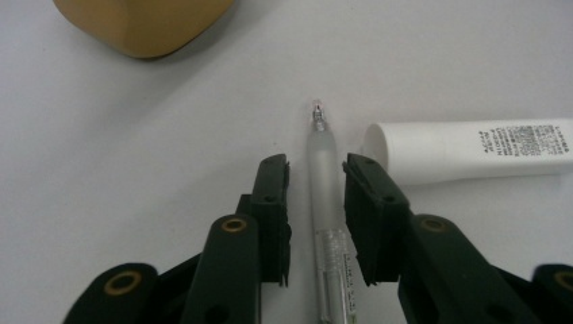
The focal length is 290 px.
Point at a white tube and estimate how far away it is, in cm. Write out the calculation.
Location: (473, 149)
Edge pixels: (463, 121), (465, 178)
Apparent span = sqrt((465 - 463)^2 + (178 - 121)^2) = 57 px
Actual span ≈ 2.1 cm
Distance = focal length * actual span / apparent span = 290 * 2.1 / 57 = 10.7 cm
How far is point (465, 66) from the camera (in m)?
0.144
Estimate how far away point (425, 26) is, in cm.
15.0
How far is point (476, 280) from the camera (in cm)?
5.3
